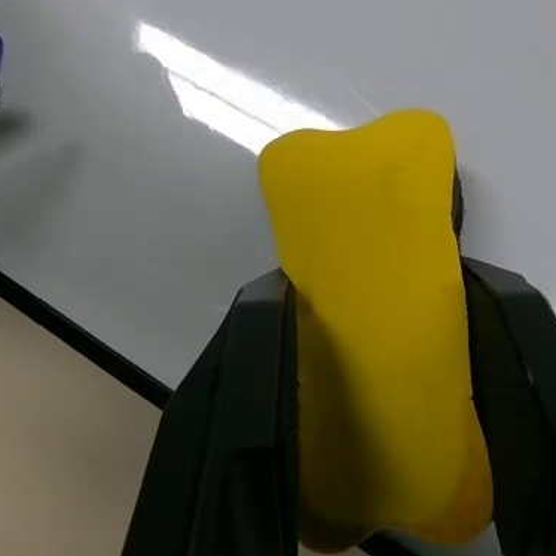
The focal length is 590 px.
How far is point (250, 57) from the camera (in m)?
0.126
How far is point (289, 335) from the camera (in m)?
0.081
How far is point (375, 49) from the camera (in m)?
0.123
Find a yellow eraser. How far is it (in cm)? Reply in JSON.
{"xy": [373, 324], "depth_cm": 8.8}
